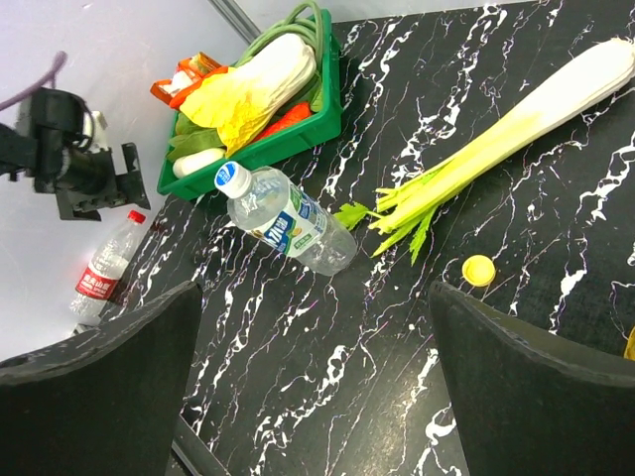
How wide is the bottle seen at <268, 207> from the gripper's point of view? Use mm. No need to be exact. 64 millimetres
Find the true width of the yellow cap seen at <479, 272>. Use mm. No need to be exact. 31 millimetres
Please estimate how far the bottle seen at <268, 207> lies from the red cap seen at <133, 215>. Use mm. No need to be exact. 525 millimetres
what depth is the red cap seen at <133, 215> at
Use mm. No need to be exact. 781 millimetres
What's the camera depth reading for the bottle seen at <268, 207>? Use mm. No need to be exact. 373 millimetres
